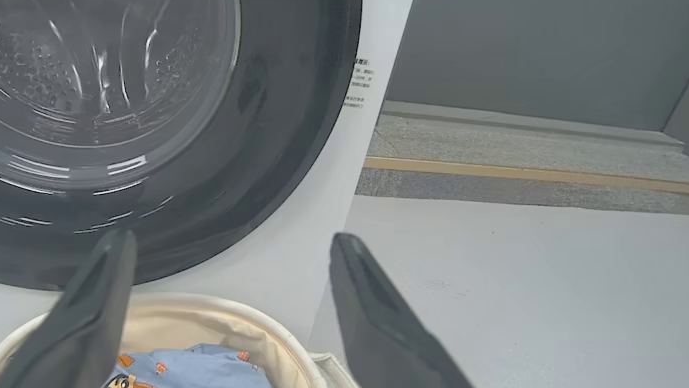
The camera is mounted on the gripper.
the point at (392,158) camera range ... 142 cm.
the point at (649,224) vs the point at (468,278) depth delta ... 60 cm.
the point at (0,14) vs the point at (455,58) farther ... The point at (455,58).
